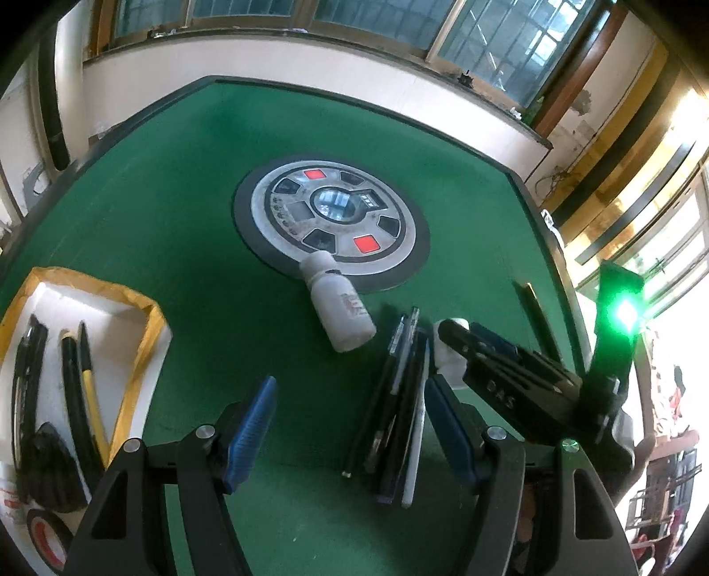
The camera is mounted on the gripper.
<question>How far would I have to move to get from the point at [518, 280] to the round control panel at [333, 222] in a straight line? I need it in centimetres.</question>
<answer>27.4</answer>
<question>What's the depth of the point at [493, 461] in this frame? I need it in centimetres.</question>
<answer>6.1</answer>
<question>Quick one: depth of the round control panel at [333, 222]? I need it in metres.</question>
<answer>0.279</answer>
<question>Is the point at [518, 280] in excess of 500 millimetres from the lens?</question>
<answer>Nope</answer>
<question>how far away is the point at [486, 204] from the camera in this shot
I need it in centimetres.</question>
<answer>42.3</answer>
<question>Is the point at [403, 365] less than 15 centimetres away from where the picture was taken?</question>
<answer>Nope</answer>
